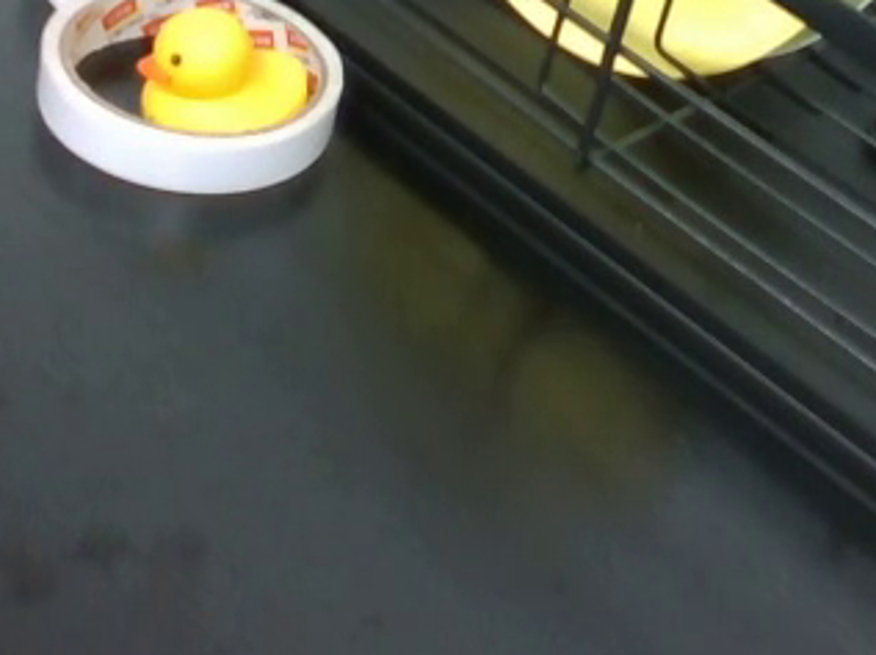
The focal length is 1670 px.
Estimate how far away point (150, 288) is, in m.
0.465
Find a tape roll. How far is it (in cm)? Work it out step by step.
Pixel: (153, 156)
Edges: (37, 85), (341, 85)
Span in the image = 341 - 37 = 304 px
Real span ≈ 9.1 cm
Distance = focal length · real span / span in the image = 1670 · 9.1 / 304 = 50.0 cm
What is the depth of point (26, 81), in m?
0.525
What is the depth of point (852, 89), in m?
0.636
